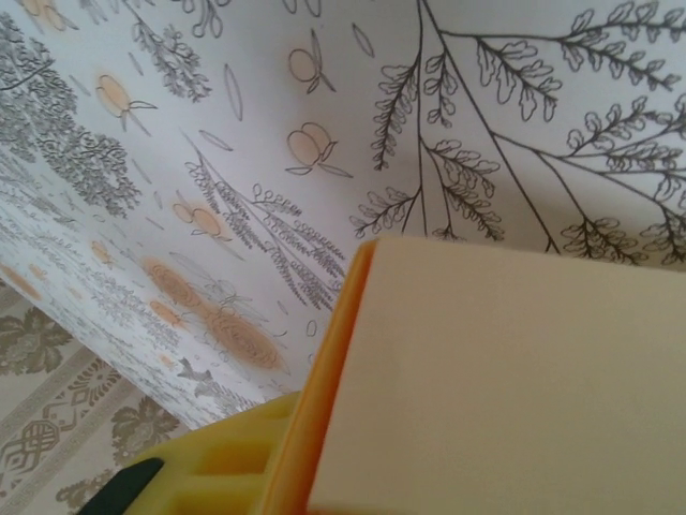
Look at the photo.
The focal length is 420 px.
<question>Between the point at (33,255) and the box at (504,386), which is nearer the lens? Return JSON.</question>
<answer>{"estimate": "box at (504,386)"}</answer>
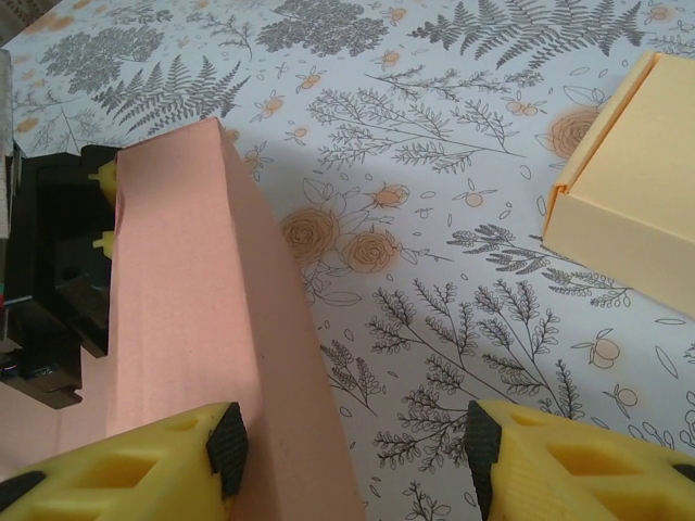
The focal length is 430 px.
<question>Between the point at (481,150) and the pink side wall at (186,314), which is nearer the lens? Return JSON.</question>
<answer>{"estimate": "pink side wall at (186,314)"}</answer>
